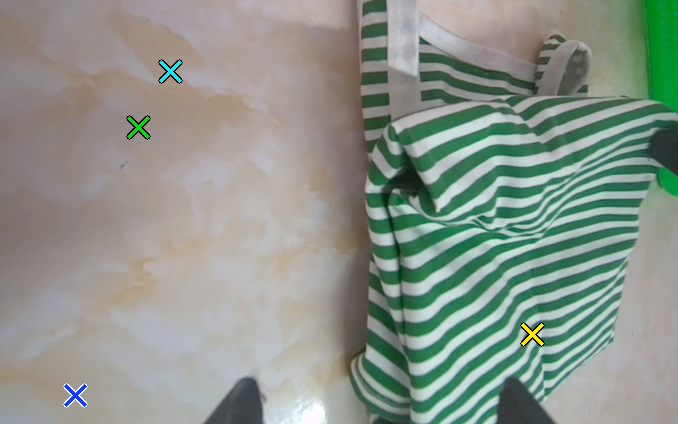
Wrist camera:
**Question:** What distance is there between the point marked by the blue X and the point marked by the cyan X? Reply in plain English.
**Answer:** Roughly 9.6 centimeters.

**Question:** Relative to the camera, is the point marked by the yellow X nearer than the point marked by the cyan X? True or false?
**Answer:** False

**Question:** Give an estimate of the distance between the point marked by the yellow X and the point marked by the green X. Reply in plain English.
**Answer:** About 21.1 centimeters.

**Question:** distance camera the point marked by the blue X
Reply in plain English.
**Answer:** Estimated at 13.4 centimeters.

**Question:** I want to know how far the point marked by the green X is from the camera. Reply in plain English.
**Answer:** Estimated at 13.6 centimeters.

